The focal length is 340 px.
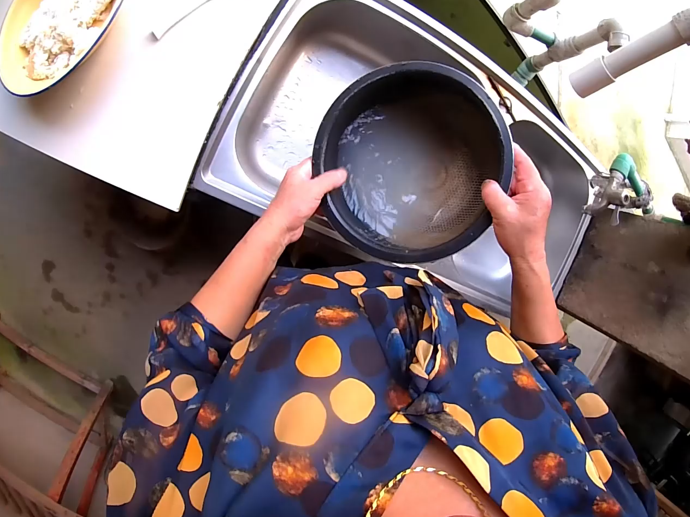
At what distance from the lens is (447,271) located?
612 millimetres

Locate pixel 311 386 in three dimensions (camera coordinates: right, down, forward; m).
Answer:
(-0.021, 0.076, 0.190)

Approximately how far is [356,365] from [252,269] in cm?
18.6

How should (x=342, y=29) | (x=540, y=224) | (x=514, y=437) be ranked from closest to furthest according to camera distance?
(x=514, y=437) < (x=540, y=224) < (x=342, y=29)

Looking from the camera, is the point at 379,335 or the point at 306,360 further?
the point at 379,335

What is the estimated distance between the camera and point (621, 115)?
5.687ft

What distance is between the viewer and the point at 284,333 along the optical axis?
23.2cm

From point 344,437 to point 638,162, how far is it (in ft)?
10.420

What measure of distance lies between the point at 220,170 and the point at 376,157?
0.774ft

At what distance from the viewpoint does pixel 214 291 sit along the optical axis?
1.100 ft

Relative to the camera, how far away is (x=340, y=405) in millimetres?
186

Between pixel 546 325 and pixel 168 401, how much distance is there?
36.4 centimetres

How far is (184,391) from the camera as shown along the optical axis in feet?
0.803

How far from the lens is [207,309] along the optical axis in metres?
0.331

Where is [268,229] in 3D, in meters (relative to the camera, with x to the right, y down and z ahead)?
(-0.083, -0.031, 0.356)

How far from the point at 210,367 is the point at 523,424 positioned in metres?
0.270

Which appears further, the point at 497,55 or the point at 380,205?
the point at 497,55

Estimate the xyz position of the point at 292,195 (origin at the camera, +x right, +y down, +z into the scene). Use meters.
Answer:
(-0.059, -0.069, 0.364)

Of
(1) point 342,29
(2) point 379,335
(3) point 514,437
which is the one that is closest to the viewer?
(3) point 514,437

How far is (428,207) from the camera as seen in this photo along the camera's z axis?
0.483m

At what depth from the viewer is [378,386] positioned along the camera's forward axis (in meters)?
0.205

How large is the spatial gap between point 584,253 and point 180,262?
117.3cm

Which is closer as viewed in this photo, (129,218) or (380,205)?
(380,205)
